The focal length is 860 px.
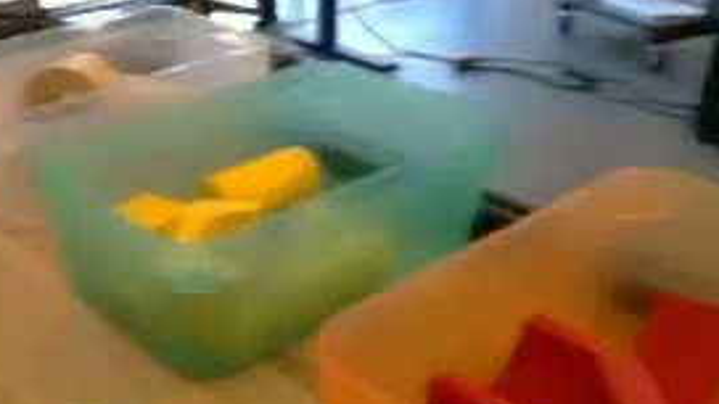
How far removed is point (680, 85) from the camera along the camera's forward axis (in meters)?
3.27

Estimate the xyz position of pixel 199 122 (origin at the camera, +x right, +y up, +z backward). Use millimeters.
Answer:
(-83, 40, -439)

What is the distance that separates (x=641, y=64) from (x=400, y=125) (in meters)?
3.23

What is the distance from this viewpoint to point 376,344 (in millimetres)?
269

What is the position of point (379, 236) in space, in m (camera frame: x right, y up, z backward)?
(0.007, -0.015, -0.366)

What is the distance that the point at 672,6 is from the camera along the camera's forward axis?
3.61 meters

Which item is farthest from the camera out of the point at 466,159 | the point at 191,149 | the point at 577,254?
the point at 191,149

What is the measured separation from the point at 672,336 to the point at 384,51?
333.5 cm

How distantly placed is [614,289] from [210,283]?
16.8 cm

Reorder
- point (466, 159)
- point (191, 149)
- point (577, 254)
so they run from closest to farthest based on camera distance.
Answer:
point (577, 254), point (466, 159), point (191, 149)

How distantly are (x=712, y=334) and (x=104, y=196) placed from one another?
263 mm

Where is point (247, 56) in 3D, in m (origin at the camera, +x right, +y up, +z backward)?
(-0.065, 0.080, -0.488)

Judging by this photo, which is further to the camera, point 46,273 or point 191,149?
point 191,149

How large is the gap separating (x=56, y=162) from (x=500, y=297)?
20.2cm

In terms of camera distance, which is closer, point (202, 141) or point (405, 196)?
point (405, 196)

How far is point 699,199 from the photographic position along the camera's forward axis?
34.7 centimetres

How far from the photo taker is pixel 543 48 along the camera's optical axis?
11.986 ft

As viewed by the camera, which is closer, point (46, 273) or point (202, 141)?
point (46, 273)

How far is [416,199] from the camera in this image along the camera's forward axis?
0.37m

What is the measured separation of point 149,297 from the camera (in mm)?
320

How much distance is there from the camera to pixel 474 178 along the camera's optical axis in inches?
15.77

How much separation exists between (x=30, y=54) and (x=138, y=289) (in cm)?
26.6

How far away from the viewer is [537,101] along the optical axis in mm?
3105
